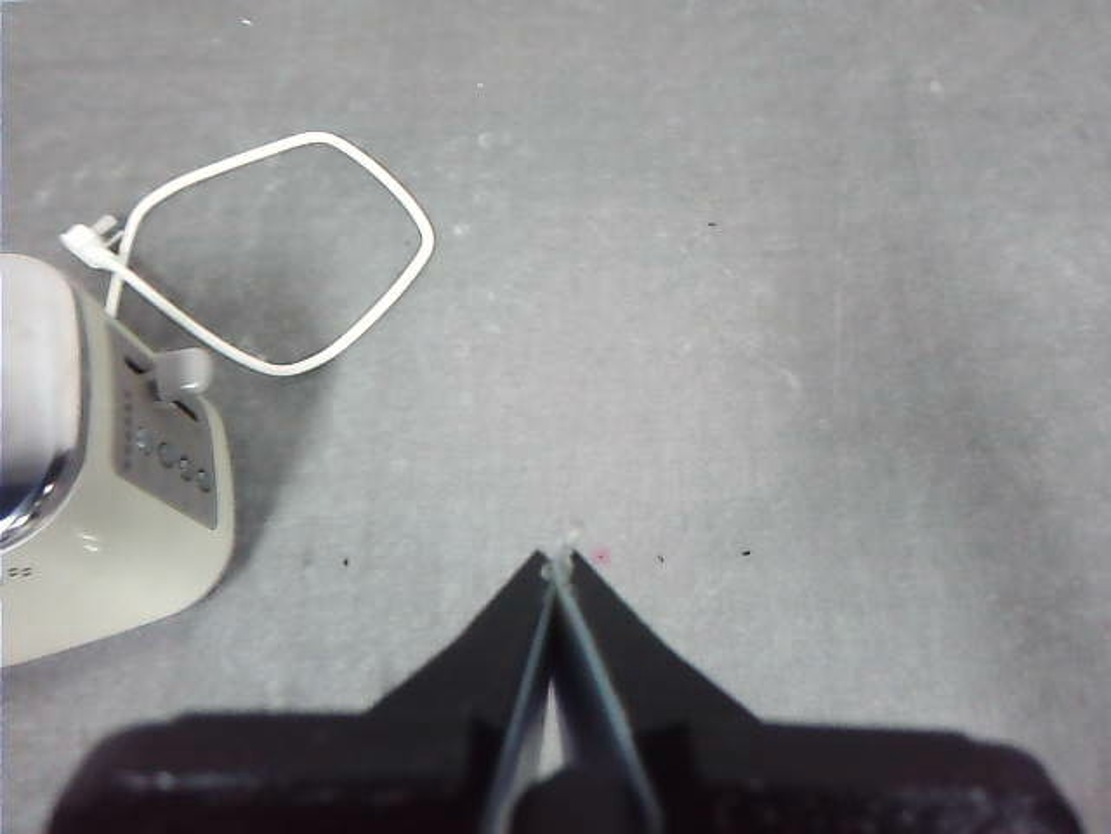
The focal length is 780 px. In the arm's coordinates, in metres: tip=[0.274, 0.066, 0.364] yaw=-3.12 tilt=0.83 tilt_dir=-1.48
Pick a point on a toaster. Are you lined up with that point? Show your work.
Toaster: at (117, 520)
Spot straight below the gripper: (603, 733)
Gap right in the image ≈ -0.225 m
Gap up in the image ≈ 0.081 m
Image right, in the arm's axes = (cos(yaw), sin(yaw)) = (cos(-3.12), sin(-3.12)) = (-1.000, -0.022)
Image up, in the arm's axes = (-sin(yaw), cos(yaw)) = (0.022, -1.000)
Move = gap right · image right + gap up · image up = -0.225 · (-1.000, -0.022) + 0.081 · (0.022, -1.000) = (0.227, -0.076) m
Target = tip + move = (0.274, 0.066) + (0.227, -0.076) = (0.501, -0.010) m
Length of the move = √(0.227² + (-0.076)²) = 0.239 m
Lined up (within 0.02 m)? 0.239 ≥ 0.02, so no
